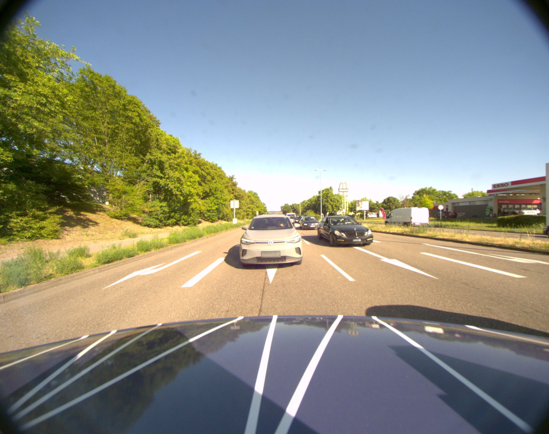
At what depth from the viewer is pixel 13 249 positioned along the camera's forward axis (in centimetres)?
769

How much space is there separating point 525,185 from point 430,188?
138 ft

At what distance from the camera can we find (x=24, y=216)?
836cm

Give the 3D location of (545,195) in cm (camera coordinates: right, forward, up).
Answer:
(2610, 1862, 224)

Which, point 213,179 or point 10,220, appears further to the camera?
point 213,179

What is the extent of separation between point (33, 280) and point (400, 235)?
659 inches

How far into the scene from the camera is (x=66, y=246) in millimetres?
9212

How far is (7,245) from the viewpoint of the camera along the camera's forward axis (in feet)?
25.6

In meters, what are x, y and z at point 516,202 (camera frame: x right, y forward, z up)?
(46.13, 36.94, 3.23)

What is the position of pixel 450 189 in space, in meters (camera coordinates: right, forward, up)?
(58.75, 64.67, 9.88)

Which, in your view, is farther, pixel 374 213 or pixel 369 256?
pixel 374 213

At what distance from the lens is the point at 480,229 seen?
20.8 m

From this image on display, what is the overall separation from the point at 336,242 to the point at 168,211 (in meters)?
14.7

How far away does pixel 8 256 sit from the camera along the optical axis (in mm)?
7133

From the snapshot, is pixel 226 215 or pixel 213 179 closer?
pixel 213 179

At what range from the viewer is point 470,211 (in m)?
41.5

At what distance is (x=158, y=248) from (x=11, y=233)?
18.8 feet

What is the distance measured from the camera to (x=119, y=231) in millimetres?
13515

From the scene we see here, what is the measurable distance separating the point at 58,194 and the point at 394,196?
7739 cm

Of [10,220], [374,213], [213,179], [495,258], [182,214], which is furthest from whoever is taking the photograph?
[374,213]

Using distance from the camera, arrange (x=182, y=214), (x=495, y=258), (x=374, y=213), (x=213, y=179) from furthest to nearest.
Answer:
(x=374, y=213), (x=213, y=179), (x=182, y=214), (x=495, y=258)

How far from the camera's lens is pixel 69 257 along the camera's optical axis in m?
6.70

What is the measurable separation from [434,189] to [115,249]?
8289 cm
